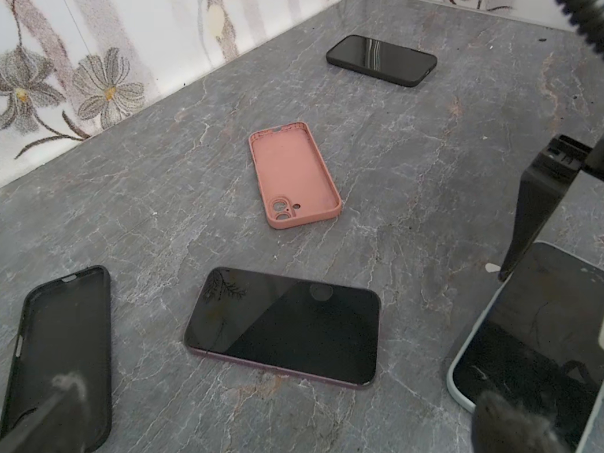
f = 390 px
**Up or down in the image: which way must the purple-edged phone move to reach the empty pink phone case at (292, 178)?**
Up.

**For the empty black phone case at (64, 334), the stationary target, which direction must the empty pink phone case at (292, 178) be moved horizontally in the image?**
Left.

**Is the empty black phone case at (64, 334) on the right-hand or left-hand side of the purple-edged phone in this picture?**
Left.

